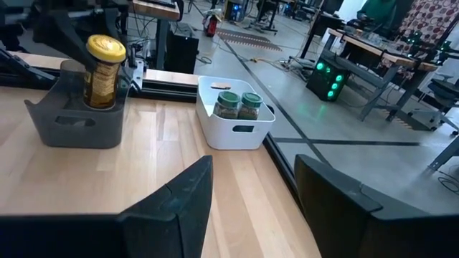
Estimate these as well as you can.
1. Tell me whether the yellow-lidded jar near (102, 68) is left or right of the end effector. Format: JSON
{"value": "left"}
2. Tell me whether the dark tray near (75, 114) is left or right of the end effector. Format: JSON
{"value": "left"}
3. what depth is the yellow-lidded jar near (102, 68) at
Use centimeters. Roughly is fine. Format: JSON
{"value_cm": 33}
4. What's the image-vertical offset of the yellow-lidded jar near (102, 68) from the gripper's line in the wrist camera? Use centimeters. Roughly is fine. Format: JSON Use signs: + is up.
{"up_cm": 2}
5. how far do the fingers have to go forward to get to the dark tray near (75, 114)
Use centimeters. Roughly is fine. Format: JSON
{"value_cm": 25}
